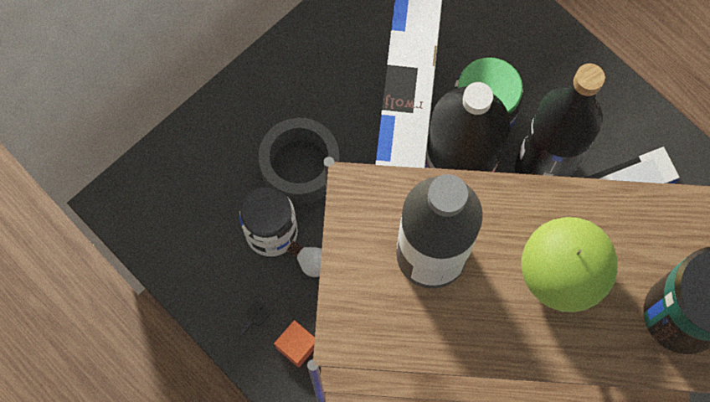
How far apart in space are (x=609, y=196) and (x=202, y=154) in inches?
24.20

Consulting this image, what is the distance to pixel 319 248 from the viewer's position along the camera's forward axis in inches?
54.58

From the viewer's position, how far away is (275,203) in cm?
132.5

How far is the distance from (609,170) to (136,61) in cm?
64.5

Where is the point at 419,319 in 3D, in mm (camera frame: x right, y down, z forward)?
(59, 108, 994)

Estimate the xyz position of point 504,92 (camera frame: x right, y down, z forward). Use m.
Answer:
(0.187, -0.135, 1.361)

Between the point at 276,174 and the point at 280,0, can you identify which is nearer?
the point at 276,174

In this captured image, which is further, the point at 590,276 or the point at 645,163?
the point at 645,163

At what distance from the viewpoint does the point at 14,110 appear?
4.365 ft

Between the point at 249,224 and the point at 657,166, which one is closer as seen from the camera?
the point at 249,224

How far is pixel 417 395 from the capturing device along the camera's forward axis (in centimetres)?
116.2

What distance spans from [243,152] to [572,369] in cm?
62.2

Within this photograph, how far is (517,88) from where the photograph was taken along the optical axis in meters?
1.363

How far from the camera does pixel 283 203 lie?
1325 millimetres

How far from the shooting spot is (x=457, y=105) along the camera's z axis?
1170mm

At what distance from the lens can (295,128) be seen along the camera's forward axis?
141.2 centimetres

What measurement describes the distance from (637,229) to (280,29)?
0.663 m
